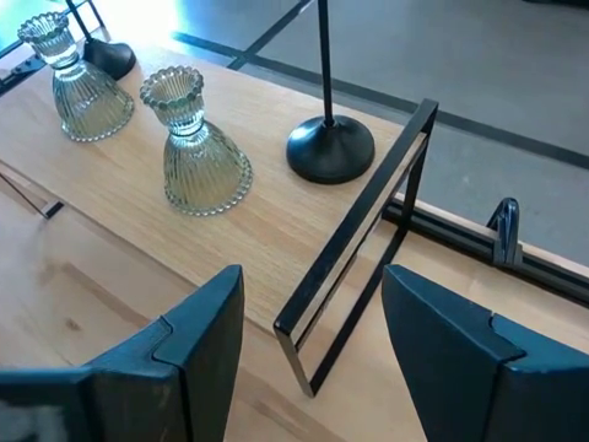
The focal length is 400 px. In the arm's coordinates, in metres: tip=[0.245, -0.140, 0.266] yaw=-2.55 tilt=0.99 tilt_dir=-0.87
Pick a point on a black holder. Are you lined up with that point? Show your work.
Black holder: pixel (330, 151)
Spot straight below the gripper: (351, 436)
Offset right in the image ≈ 0.005 m, after correcting for the viewing angle (in raw pixels, the point is left of the landing spot)
Offset up in the image ≈ 0.165 m
Image right, in the arm's axes = (cos(yaw), sin(yaw)) = (cos(-2.55), sin(-2.55)) = (-0.830, -0.558)
Image up, in the arm's axes = (-sin(yaw), cos(yaw)) = (0.558, -0.830)
Move = offset right * image right + offset up * image up = 0.005 * (-0.830, -0.558) + 0.165 * (0.558, -0.830) = (0.088, -0.140) m
Target = tip + move = (0.245, -0.140) + (0.088, -0.140) = (0.333, -0.280) m
Distance to move = sqrt(0.088^2 + (-0.140)^2) = 0.165 m
Lined up (within 0.02 m)? 0.165 >= 0.02, so no
